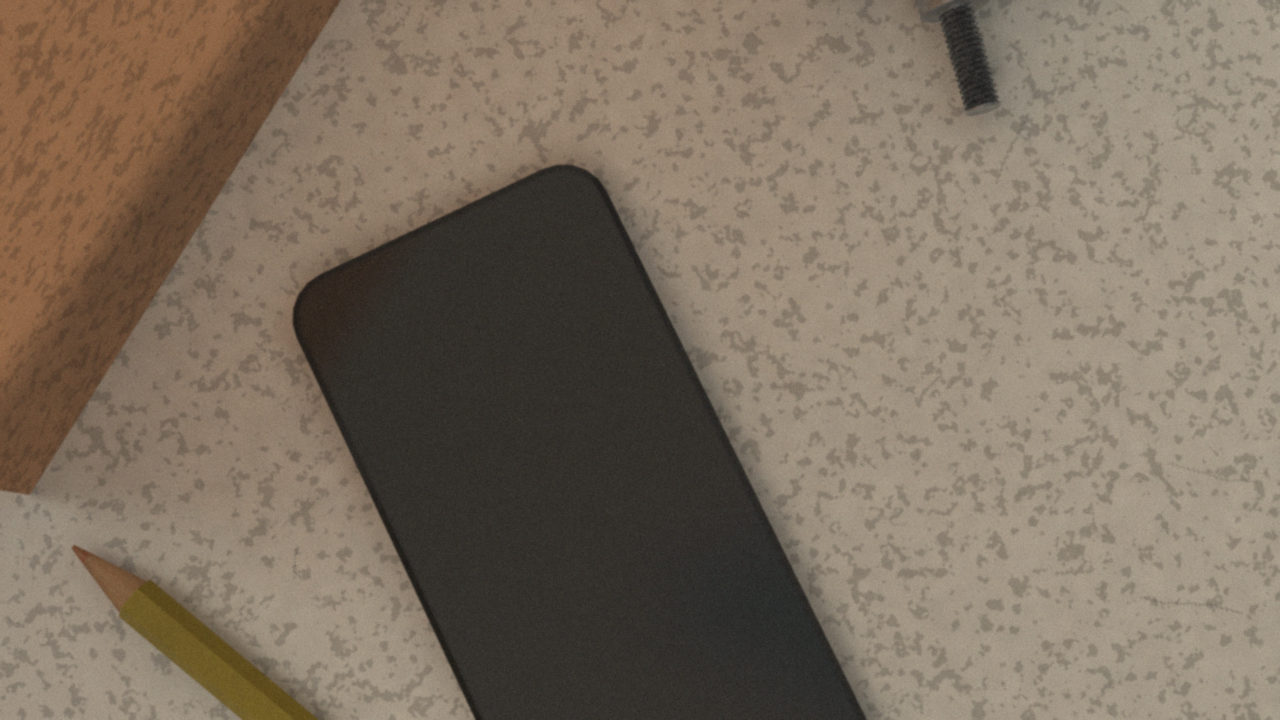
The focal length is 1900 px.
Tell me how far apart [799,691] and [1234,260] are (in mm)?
132

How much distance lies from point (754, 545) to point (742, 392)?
0.034 metres

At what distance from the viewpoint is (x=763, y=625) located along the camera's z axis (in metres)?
0.392

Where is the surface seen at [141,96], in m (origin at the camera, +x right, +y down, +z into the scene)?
(-0.089, -0.047, 0.340)

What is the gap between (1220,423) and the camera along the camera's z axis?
40.6 cm

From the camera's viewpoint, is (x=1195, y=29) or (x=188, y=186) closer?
(x=188, y=186)

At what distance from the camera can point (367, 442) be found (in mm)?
396

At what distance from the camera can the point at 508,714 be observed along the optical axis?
0.389 m

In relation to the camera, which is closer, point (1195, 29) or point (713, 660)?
point (713, 660)

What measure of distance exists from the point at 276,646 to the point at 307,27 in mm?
131

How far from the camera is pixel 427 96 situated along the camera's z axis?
0.414 metres

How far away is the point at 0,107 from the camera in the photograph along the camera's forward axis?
0.950 feet

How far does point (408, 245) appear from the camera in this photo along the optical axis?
401 mm

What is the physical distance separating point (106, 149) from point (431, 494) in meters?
0.101

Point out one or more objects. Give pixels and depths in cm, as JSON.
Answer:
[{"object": "bolt", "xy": [964, 50], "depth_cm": 40.4}]

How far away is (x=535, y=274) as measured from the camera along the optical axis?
0.401 m

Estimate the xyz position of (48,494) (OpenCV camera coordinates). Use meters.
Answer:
(-0.125, 0.028, 0.403)
